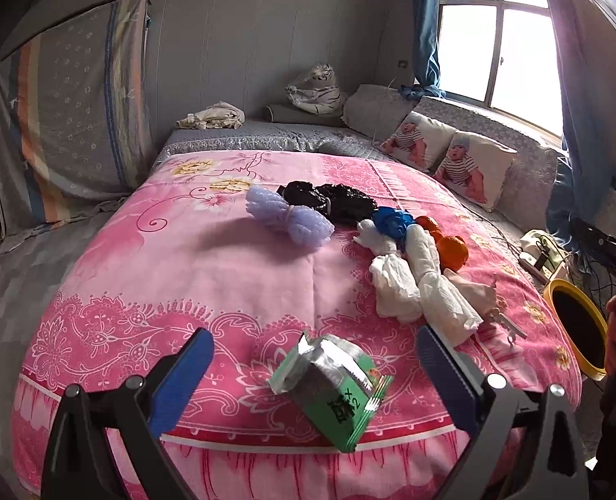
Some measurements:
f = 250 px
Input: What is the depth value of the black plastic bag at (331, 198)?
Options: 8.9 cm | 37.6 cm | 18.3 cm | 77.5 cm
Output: 37.6 cm
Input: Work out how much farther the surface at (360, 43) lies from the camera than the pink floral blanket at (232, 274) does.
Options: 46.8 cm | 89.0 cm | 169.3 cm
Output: 169.3 cm
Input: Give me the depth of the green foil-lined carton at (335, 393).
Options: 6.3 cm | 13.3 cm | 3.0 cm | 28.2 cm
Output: 13.3 cm
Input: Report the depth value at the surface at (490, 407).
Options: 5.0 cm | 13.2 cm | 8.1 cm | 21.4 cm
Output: 5.0 cm
